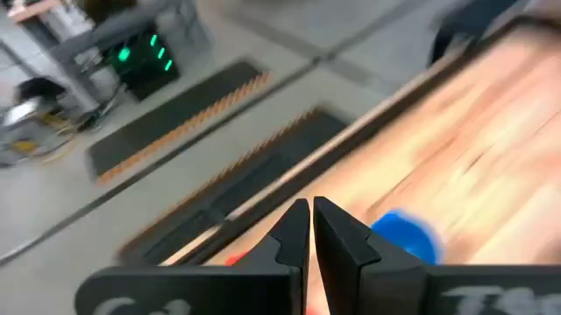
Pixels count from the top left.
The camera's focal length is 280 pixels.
Looking through the wrist camera, do I go up or down to face the blue cup head-on?
A. down
B. up
Answer:
A
The blue cup is how far from the camera?
A. 69.2 cm
B. 35.3 cm
C. 135.4 cm
Answer:
B
Give the horizontal offset in the image from the fingertips to the blue cup.
A. left 14.0 cm
B. right 14.0 cm
Answer:
B
